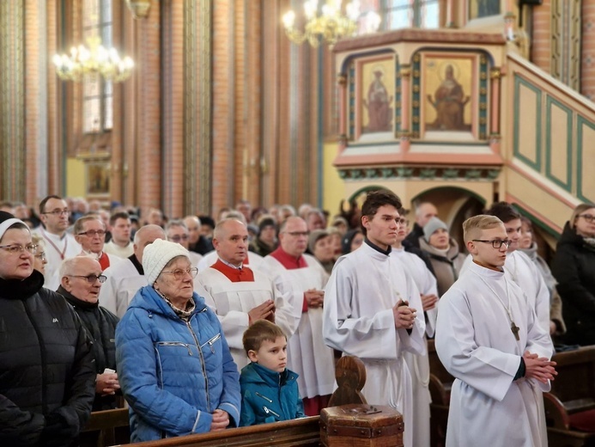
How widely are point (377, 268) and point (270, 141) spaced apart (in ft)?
47.8

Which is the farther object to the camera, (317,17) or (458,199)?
(317,17)

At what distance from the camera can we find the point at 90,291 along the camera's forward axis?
4898mm

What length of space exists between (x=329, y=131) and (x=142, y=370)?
1630 cm

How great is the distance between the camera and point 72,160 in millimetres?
26797

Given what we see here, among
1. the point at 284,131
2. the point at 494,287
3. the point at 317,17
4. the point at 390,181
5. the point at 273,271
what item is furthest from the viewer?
the point at 284,131

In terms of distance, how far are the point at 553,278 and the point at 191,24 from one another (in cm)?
924

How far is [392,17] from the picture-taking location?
1927 cm

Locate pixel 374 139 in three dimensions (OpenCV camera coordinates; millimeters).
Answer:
(807, -874, 9711)

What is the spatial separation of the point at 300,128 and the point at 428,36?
10.8m

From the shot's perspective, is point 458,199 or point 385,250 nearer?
point 385,250

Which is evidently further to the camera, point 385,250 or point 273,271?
point 273,271

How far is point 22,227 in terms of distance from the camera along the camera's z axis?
154 inches

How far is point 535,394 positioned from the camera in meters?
4.94

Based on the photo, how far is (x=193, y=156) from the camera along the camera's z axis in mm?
15352

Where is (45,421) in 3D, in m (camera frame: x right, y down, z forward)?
(-1.00, 0.79, 3.70)

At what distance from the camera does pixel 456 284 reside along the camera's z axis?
4.88 metres

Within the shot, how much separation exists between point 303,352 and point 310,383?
24 cm

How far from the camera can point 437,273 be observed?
7.50 metres

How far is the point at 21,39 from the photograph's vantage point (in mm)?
21141

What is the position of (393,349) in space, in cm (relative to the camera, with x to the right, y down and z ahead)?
(54, 71, 525)

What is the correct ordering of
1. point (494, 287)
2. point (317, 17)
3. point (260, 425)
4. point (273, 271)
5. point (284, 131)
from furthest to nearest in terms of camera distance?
point (284, 131) > point (317, 17) > point (273, 271) > point (494, 287) > point (260, 425)

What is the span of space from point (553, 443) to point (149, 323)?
3.15m
